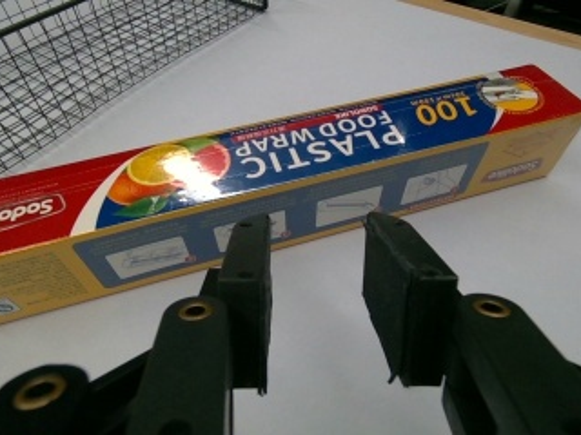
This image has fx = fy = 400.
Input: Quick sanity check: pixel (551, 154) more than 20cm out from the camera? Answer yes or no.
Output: yes
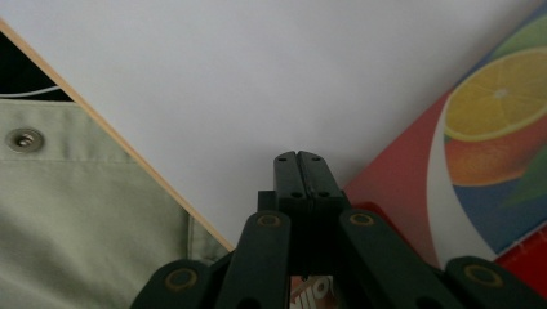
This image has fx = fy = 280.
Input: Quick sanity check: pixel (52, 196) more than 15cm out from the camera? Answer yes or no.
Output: yes
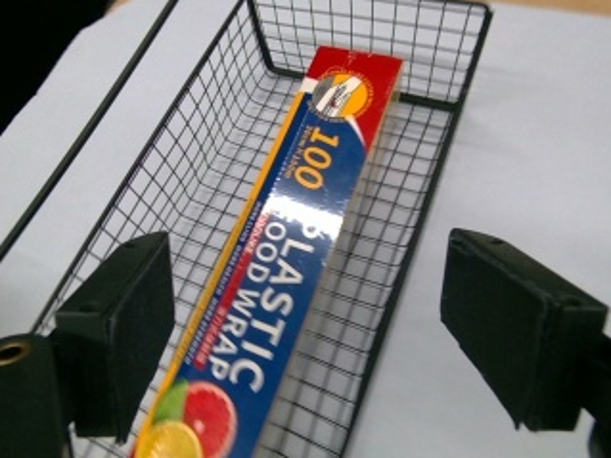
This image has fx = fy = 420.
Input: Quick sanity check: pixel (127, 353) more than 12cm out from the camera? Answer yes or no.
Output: no
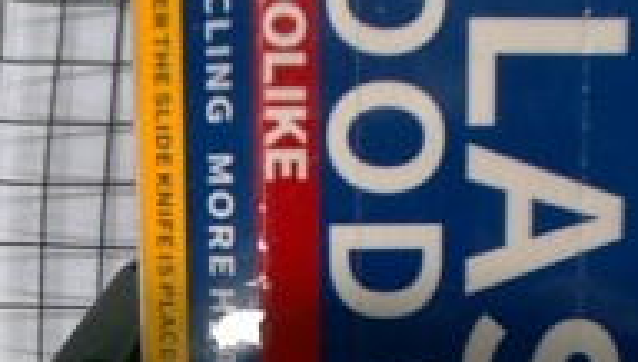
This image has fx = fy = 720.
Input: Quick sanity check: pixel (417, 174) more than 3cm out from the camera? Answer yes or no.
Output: yes
